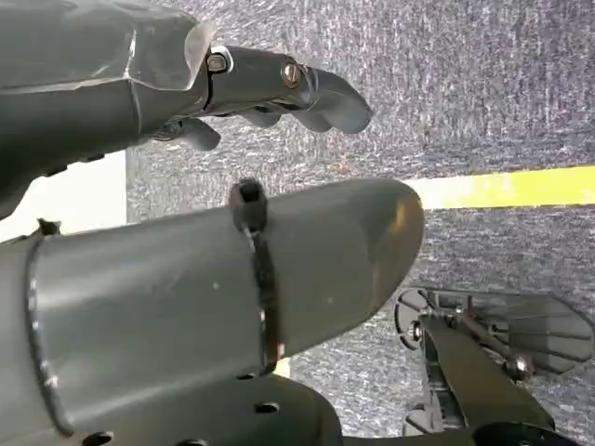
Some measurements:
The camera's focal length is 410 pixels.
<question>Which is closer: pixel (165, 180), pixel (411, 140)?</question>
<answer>pixel (411, 140)</answer>
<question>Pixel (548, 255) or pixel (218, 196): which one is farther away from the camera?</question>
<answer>pixel (218, 196)</answer>
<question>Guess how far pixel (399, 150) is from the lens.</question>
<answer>65.5cm</answer>
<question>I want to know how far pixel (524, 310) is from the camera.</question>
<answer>54.0cm</answer>
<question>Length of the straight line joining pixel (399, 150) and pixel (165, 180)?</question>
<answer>64.4cm</answer>
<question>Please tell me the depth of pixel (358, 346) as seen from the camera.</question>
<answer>70.3cm</answer>
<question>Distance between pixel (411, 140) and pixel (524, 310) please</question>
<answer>28.4cm</answer>
